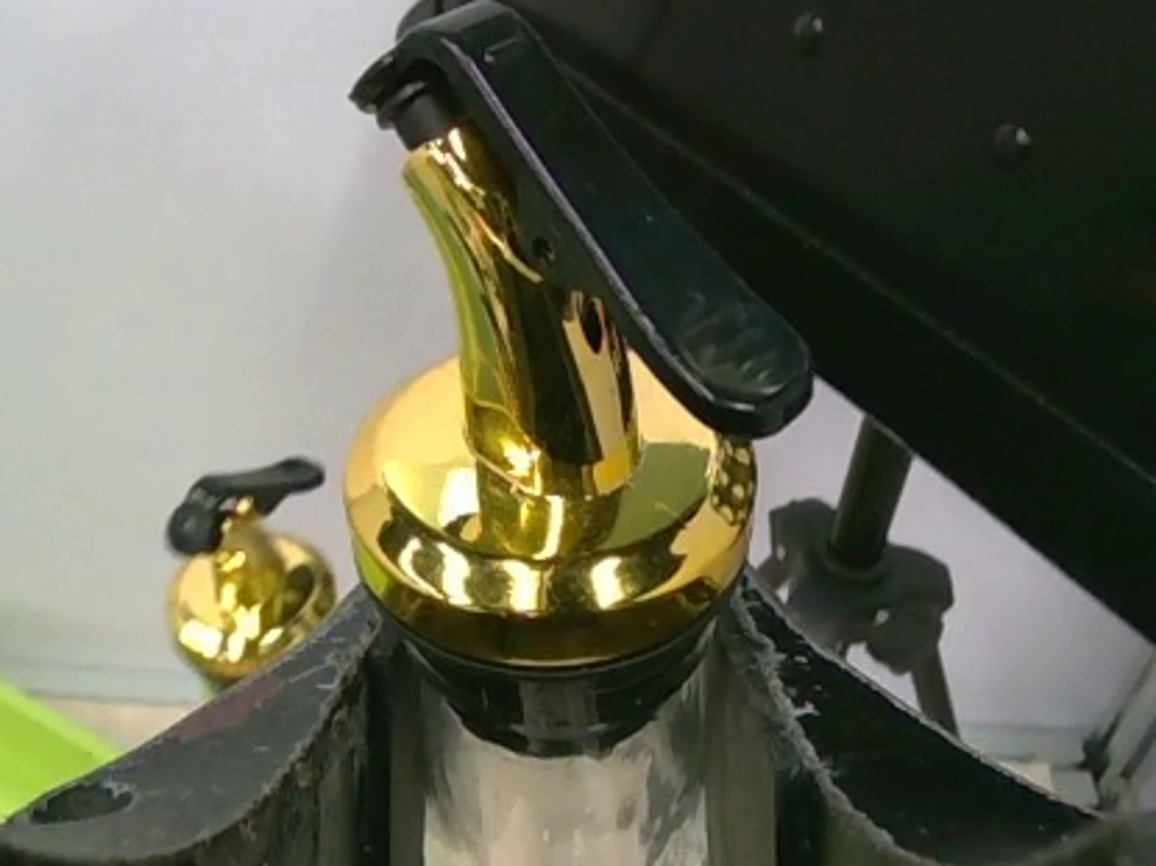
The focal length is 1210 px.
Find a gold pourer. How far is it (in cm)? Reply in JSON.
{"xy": [254, 577], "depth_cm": 24.5}
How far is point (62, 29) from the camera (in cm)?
48.9
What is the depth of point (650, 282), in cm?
8.1
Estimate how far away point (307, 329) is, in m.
0.58
